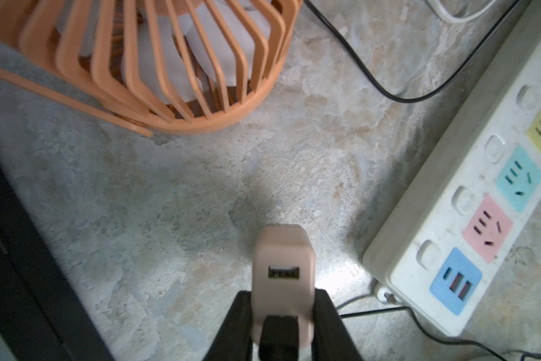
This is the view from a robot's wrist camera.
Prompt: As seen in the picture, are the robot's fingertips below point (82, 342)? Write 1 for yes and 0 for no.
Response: 0.

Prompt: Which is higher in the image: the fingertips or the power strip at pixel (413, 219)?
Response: In the image, the power strip at pixel (413, 219) appears higher than the fingertips.

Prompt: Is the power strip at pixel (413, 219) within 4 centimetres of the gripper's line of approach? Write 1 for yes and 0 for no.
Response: 0

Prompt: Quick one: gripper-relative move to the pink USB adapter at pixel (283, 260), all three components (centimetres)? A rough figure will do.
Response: The pink USB adapter at pixel (283, 260) is 0 centimetres right, 3 centimetres up and 0 centimetres back.

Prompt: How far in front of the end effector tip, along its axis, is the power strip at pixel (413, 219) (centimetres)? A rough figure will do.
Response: About 5 centimetres along the axis.

